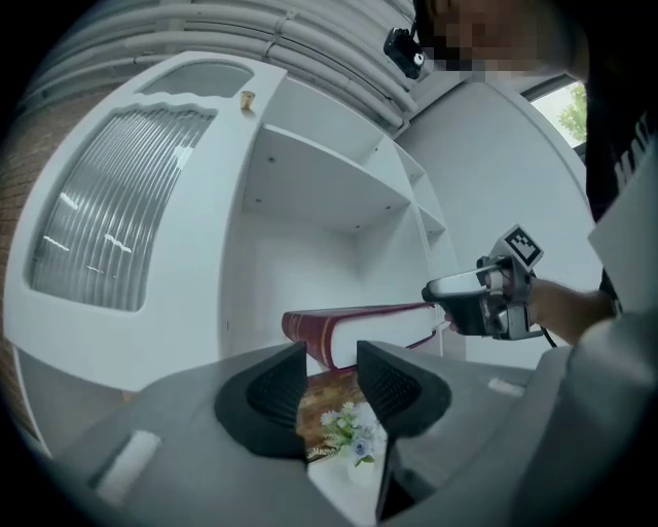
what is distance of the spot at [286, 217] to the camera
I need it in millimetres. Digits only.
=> 415
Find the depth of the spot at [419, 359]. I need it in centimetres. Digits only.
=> 7.1
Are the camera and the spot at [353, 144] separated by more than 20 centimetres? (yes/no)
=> Yes
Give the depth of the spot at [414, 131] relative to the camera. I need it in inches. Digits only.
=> 36.6
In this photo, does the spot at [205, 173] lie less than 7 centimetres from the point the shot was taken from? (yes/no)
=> No
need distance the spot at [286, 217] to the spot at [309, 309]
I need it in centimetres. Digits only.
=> 25.9
